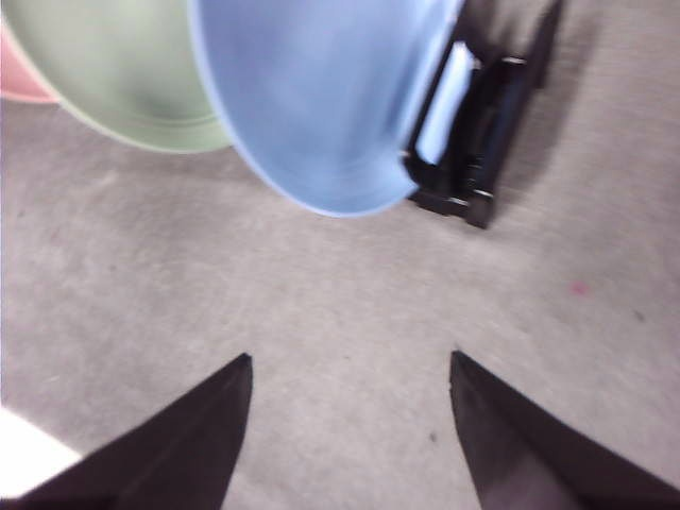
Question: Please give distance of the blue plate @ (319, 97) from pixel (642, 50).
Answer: 22.3 centimetres or so.

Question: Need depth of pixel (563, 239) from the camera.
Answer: That's 31.6 centimetres.

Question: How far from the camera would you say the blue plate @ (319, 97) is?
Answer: Roughly 28.0 centimetres.

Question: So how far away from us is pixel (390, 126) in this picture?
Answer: Looks like 32.0 centimetres.

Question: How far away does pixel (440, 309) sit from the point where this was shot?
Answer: Looks like 32.7 centimetres.

